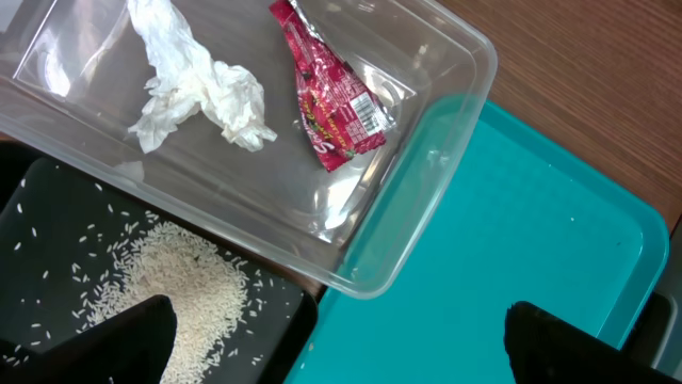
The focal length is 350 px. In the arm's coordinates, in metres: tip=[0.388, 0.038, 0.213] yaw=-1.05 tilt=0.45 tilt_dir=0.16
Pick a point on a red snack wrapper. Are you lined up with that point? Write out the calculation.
Red snack wrapper: at (346, 121)
Spot straight below the gripper: (298, 221)
Error right in the picture ≈ 0.038 m
Error up in the picture ≈ 0.086 m
Picture right, in the arm's axes = (cos(yaw), sin(yaw)) = (cos(-1.05), sin(-1.05)) = (0.498, -0.867)
Picture up, in the arm's axes = (-sin(yaw), cos(yaw)) = (0.867, 0.498)
Move = error right × picture right + error up × picture up = 0.038 × (0.498, -0.867) + 0.086 × (0.867, 0.498) = (0.093, 0.010) m
Goal = tip + move = (0.388, 0.038) + (0.093, 0.010) = (0.481, 0.048) m
Length of the move = √(0.093² + 0.010²) = 0.094 m
Lined up (within 0.02 m)? 0.094 ≥ 0.02, so no
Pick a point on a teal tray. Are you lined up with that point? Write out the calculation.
Teal tray: at (540, 236)
Spot straight below the gripper: (298, 221)
Error right in the picture ≈ 0.245 m
Error up in the picture ≈ -0.017 m
Picture right, in the arm's axes = (cos(yaw), sin(yaw)) = (cos(-1.05), sin(-1.05)) = (0.498, -0.867)
Picture up, in the arm's axes = (-sin(yaw), cos(yaw)) = (0.867, 0.498)
Move = error right × picture right + error up × picture up = 0.245 × (0.498, -0.867) + (-0.017) × (0.867, 0.498) = (0.107, -0.221) m
Goal = tip + move = (0.388, 0.038) + (0.107, -0.221) = (0.495, -0.183) m
Length of the move = √(0.107² + (-0.221)²) = 0.246 m
Lined up (within 0.02 m)? 0.246 ≥ 0.02, so no
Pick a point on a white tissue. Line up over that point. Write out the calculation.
White tissue: at (197, 83)
Spot straight below the gripper: (298, 221)
Error right in the picture ≈ -0.074 m
Error up in the picture ≈ 0.104 m
Picture right, in the arm's axes = (cos(yaw), sin(yaw)) = (cos(-1.05), sin(-1.05)) = (0.498, -0.867)
Picture up, in the arm's axes = (-sin(yaw), cos(yaw)) = (0.867, 0.498)
Move = error right × picture right + error up × picture up = -0.074 × (0.498, -0.867) + 0.104 × (0.867, 0.498) = (0.053, 0.116) m
Goal = tip + move = (0.388, 0.038) + (0.053, 0.116) = (0.441, 0.154) m
Length of the move = √(0.053² + 0.116²) = 0.128 m
Lined up to begin with (within 0.02 m)? 0.128 ≥ 0.02, so no
